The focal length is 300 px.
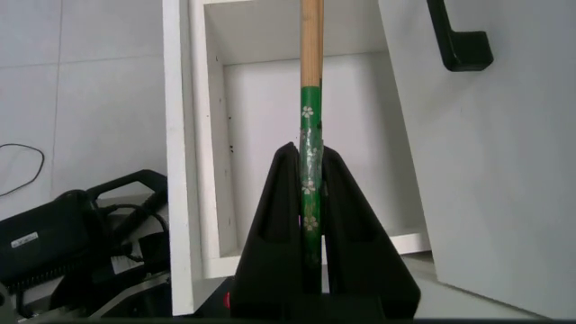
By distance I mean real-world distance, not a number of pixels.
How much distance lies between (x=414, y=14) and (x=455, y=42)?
3.31 inches

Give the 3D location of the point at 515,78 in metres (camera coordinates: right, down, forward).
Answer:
(0.117, -0.043, 0.147)

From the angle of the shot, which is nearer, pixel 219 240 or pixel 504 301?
pixel 504 301

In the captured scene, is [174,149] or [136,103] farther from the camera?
[136,103]

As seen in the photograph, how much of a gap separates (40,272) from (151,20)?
2.631ft

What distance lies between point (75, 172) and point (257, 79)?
2.646ft

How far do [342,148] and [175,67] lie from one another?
0.26 metres

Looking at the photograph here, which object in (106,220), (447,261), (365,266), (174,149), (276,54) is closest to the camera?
(365,266)

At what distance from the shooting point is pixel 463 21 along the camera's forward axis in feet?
0.59

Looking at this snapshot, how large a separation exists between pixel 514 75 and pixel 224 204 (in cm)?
28.5

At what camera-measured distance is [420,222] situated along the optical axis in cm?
42.3

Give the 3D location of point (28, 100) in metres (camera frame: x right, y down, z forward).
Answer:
(-0.883, -0.218, 1.012)

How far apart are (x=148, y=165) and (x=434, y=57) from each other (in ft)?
2.90

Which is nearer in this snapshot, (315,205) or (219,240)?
(315,205)

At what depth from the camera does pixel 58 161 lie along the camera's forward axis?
962mm

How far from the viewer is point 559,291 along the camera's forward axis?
13.7 centimetres

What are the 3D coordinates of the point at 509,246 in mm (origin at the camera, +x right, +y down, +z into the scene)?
(126, 46, 164)

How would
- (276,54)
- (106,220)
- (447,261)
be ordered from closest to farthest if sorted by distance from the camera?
1. (447,261)
2. (276,54)
3. (106,220)

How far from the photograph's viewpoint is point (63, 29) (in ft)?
3.38

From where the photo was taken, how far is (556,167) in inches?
5.16

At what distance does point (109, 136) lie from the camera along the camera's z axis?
93.5cm

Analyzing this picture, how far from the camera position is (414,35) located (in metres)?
0.24

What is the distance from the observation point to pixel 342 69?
473 millimetres
